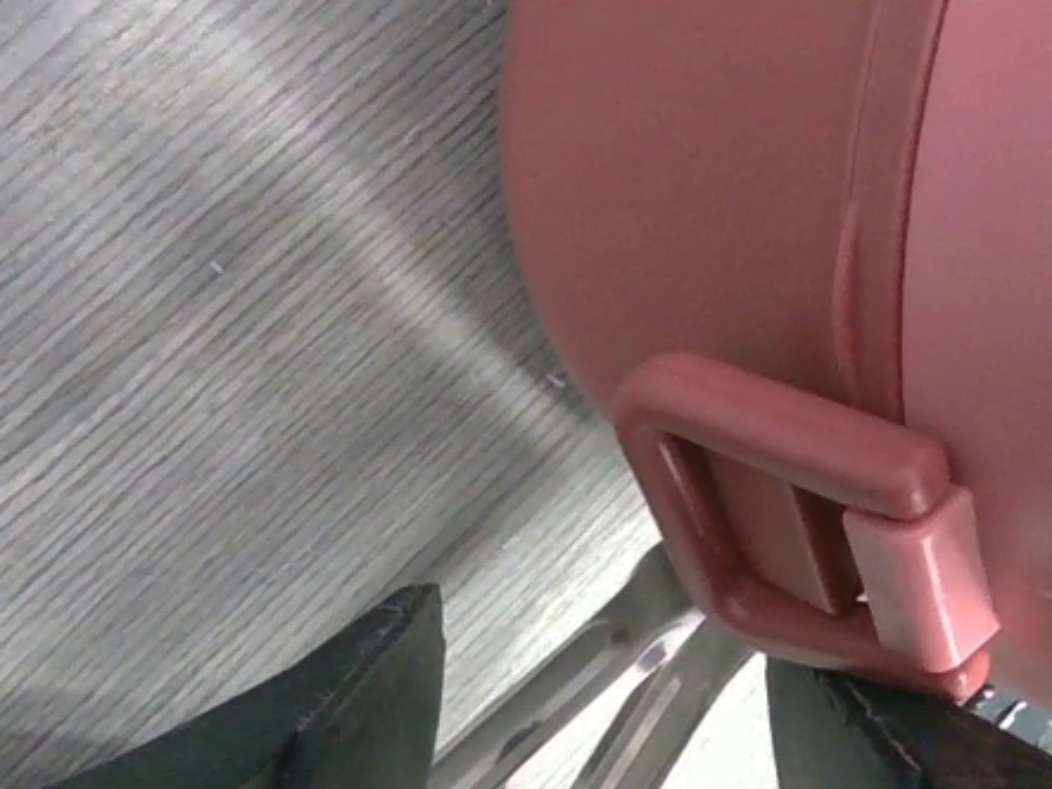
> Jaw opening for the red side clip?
38 mm
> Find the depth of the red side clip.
98 mm
